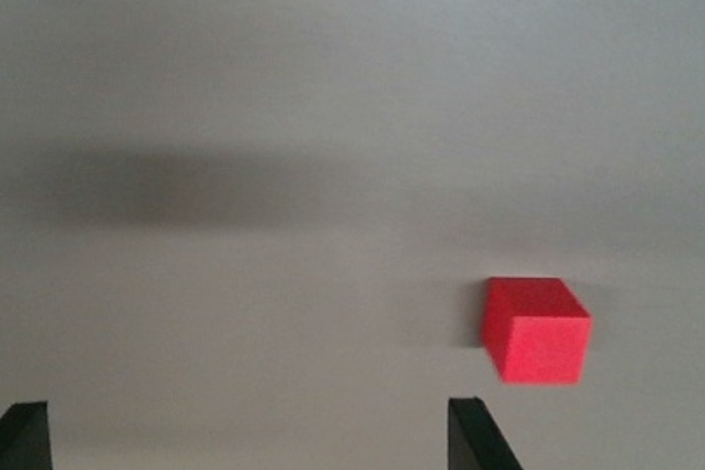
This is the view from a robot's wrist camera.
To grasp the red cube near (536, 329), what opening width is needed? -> Looks like 4.8 cm.
